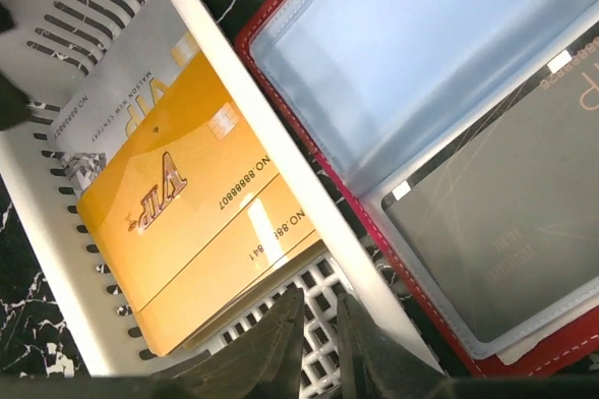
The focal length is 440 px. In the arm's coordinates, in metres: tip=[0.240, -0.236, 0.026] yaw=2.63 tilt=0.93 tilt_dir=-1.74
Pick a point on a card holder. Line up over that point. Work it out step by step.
Card holder: at (499, 275)
Going straight down, the gripper lands at: (325, 298)
Error right in the image ≈ 0.057 m
Error up in the image ≈ 0.010 m
Image right, in the arm's axes = (cos(yaw), sin(yaw)) = (cos(2.63), sin(2.63)) = (-0.872, 0.490)
Image up, in the arm's axes = (-sin(yaw), cos(yaw)) = (-0.490, -0.872)
Move = error right × image right + error up × image up = 0.057 × (-0.872, 0.490) + 0.010 × (-0.490, -0.872) = (-0.055, 0.019) m
Target = tip + move = (0.240, -0.236) + (-0.055, 0.019) = (0.185, -0.217) m
Length of the move = √((-0.055)² + 0.019²) = 0.058 m
Lined up before the move (within 0.02 m)? 0.058 ≥ 0.02, so no
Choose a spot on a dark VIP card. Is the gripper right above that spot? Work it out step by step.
Dark VIP card: at (598, 160)
Going straight down, the gripper lands at: (325, 298)
Error right in the image ≈ 0.082 m
Error up in the image ≈ 0.042 m
Image right, in the arm's axes = (cos(yaw), sin(yaw)) = (cos(2.63), sin(2.63)) = (-0.872, 0.490)
Image up, in the arm's axes = (-sin(yaw), cos(yaw)) = (-0.490, -0.872)
Move = error right × image right + error up × image up = 0.082 × (-0.872, 0.490) + 0.042 × (-0.490, -0.872) = (-0.092, 0.004) m
Target = tip + move = (0.240, -0.236) + (-0.092, 0.004) = (0.148, -0.232) m
Length of the move = √((-0.092)² + 0.004²) = 0.092 m
Lined up (within 0.02 m)? 0.092 ≥ 0.02, so no
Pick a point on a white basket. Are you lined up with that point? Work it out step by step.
White basket: at (47, 53)
Going straight down, the gripper lands at: (325, 298)
Error right in the image ≈ -0.118 m
Error up in the image ≈ 0.099 m
Image right, in the arm's axes = (cos(yaw), sin(yaw)) = (cos(2.63), sin(2.63)) = (-0.872, 0.490)
Image up, in the arm's axes = (-sin(yaw), cos(yaw)) = (-0.490, -0.872)
Move = error right × image right + error up × image up = -0.118 × (-0.872, 0.490) + 0.099 × (-0.490, -0.872) = (0.054, -0.144) m
Target = tip + move = (0.240, -0.236) + (0.054, -0.144) = (0.294, -0.380) m
Length of the move = √(0.054² + (-0.144)²) = 0.154 m
Lined up (within 0.02 m)? 0.154 ≥ 0.02, so no
